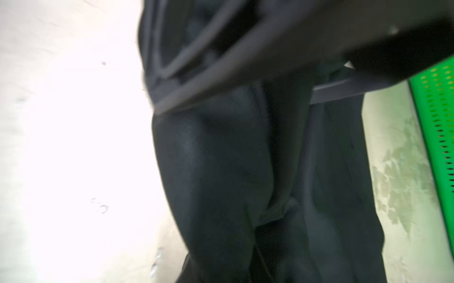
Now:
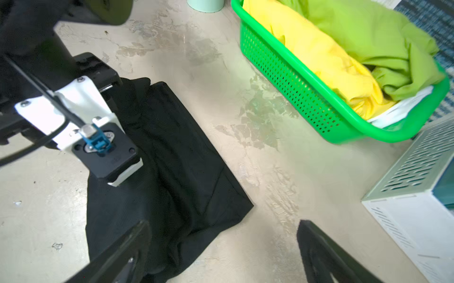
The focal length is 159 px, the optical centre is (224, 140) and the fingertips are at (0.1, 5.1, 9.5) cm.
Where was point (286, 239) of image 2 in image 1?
out of view
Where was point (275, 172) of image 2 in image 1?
[399, 269]
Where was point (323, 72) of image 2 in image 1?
out of view
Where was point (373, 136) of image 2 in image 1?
out of view
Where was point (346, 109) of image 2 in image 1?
out of view
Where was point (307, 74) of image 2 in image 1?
out of view
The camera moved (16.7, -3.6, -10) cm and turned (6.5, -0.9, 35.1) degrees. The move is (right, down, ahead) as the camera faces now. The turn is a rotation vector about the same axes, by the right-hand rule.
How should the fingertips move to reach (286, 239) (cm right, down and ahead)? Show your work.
In image 1: out of view, so can't triangulate
Depth by eye ≈ 23.0 cm
Right of the camera ≈ 9.0 cm
Down from the camera ≈ 13.4 cm
From the fingertips = (right, down, depth) - fingertips = (9.0, 13.4, 23.0) - (0.1, 5.1, 9.5) = (8.9, 8.3, 13.5) cm
Between the fingers? no
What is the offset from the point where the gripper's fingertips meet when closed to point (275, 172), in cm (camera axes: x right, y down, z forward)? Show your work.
In image 1: (399, 269)
Lens distortion: small
Without the rotation = (399, 269) rotated by (-6.5, 0.9, -35.1) degrees = (467, 162)
Parallax in x = 467 - 275 = 192 px
Pixels from centre = 467 - 224 = 243 px
Depth = (focal length · move right - pixels from centre · move ahead) / parallax = (159 · 16.7 - 243 · (-10)) / 192 = (2655.3 - (-2430)) / 192 = 5085.3 / 192 = 26.5 cm
Right of the camera ≈ 8.4 cm
Down from the camera ≈ 5.0 cm
From the fingertips = (right, down, depth) - fingertips = (8.4, 5.0, 26.5) - (0.1, 5.1, 9.5) = (8.3, -0.1, 17.0) cm
Between the fingers? no
